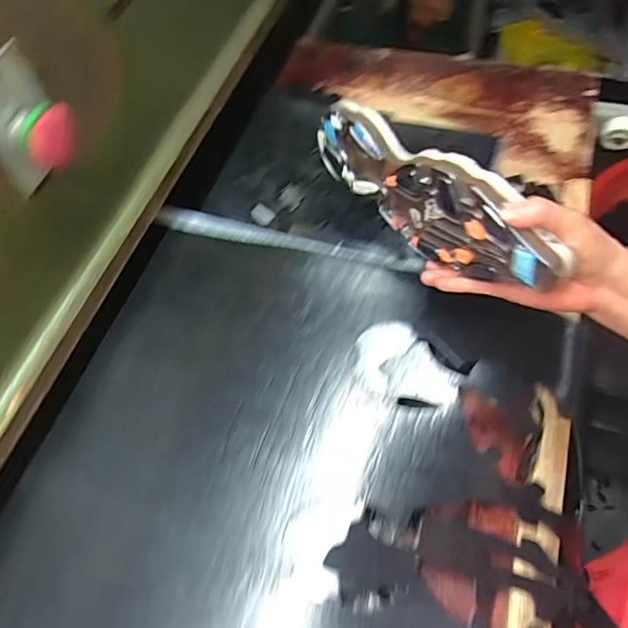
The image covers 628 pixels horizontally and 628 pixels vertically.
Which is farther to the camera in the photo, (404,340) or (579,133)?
(579,133)

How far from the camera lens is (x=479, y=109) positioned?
725 mm

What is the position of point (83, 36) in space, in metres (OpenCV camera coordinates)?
(-0.200, -0.241, 0.459)

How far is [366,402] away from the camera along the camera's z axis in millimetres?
471

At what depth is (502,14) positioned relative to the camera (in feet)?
5.28

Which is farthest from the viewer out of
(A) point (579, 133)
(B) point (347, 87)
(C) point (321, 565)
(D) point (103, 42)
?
(B) point (347, 87)

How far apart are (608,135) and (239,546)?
2.275 ft

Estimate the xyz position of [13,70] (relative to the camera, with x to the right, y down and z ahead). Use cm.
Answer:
(-21.3, -17.3, 37.5)

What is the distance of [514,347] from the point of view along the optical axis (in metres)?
0.95

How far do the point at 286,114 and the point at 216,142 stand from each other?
0.426 ft

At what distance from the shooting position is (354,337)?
50.2 centimetres

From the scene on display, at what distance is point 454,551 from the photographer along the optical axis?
1.408 feet

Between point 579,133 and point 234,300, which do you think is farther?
point 579,133

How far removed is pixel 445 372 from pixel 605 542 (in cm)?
98.7

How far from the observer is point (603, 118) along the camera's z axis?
71.6cm

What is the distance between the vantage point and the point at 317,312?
51.5 centimetres

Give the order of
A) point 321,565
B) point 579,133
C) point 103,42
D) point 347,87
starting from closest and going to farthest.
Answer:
1. point 321,565
2. point 103,42
3. point 579,133
4. point 347,87

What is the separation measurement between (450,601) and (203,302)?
35.0 cm

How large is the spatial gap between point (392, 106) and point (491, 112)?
0.13 m

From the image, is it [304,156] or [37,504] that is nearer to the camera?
[37,504]

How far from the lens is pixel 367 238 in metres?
0.61

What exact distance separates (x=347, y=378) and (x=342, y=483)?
94mm

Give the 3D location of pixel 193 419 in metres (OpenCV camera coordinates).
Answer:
(-0.106, 0.093, 0.466)
